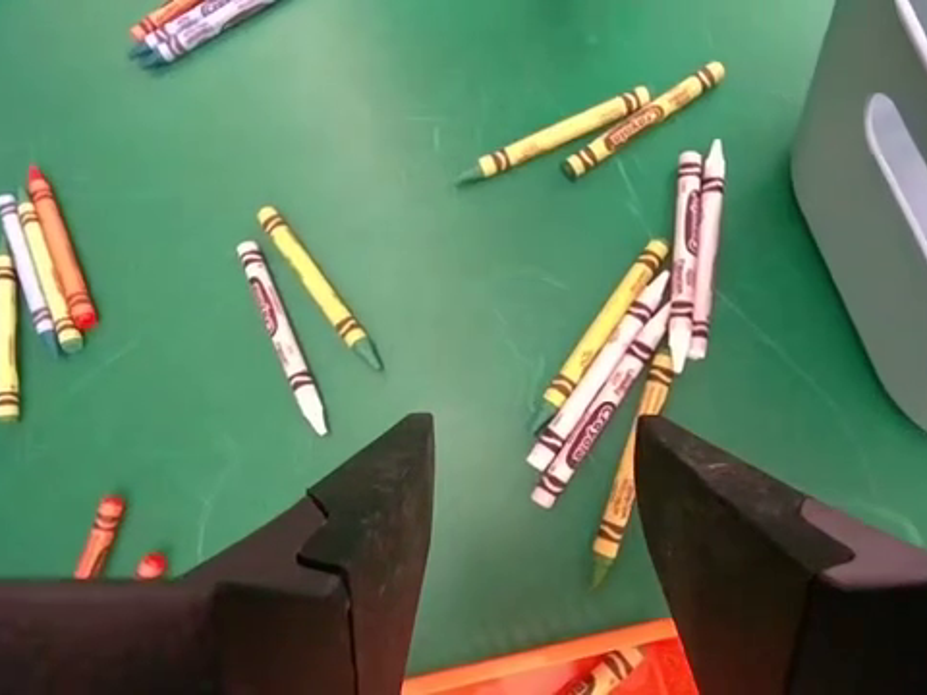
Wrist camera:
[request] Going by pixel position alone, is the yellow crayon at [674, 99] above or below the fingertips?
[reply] above
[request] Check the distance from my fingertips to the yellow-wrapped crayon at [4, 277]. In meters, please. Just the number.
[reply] 0.300
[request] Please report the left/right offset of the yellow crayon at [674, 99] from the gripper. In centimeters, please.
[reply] right by 6.7
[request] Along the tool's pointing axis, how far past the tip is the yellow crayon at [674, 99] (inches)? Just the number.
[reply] 7.4
